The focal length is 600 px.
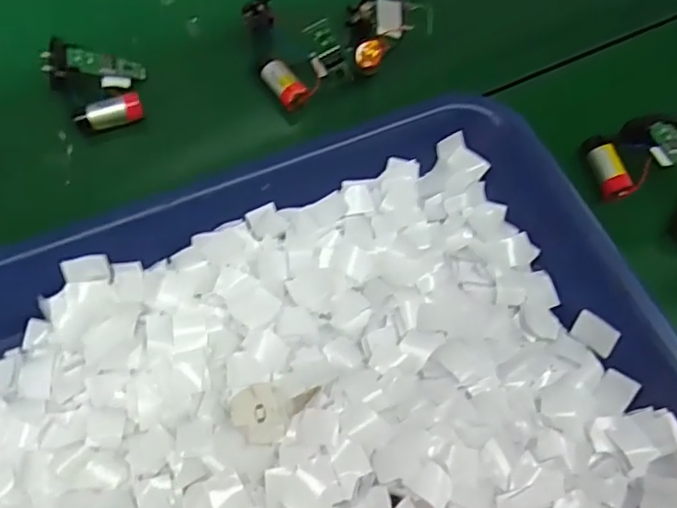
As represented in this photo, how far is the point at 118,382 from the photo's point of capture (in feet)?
0.886

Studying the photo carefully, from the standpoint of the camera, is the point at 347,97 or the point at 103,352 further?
the point at 347,97

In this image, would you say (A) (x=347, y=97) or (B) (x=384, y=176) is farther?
(A) (x=347, y=97)

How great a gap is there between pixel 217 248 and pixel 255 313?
4.0 centimetres

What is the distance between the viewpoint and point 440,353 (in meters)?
0.280

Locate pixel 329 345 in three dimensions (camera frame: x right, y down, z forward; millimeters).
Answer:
(-4, 42, 279)

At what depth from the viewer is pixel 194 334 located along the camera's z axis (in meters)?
0.284

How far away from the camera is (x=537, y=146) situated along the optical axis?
12.17 inches

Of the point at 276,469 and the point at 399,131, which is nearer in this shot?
the point at 276,469

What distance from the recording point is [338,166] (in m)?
0.315

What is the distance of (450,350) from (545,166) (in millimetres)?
109

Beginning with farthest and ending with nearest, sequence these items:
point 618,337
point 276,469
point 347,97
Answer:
point 347,97
point 618,337
point 276,469

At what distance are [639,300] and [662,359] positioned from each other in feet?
0.091

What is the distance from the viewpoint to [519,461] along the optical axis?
0.259 meters

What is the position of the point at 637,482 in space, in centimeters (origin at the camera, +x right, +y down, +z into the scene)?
(13.0, 9.9, 26.1)

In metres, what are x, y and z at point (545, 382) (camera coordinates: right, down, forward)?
(0.096, 0.060, 0.279)

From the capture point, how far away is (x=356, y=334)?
0.945 feet

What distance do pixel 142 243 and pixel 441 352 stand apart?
152 millimetres

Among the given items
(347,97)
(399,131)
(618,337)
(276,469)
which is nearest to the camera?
(276,469)

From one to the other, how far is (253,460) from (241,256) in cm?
9.9

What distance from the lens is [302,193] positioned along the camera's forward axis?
312mm

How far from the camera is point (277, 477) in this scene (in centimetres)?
25.5

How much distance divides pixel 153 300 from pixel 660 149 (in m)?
0.278
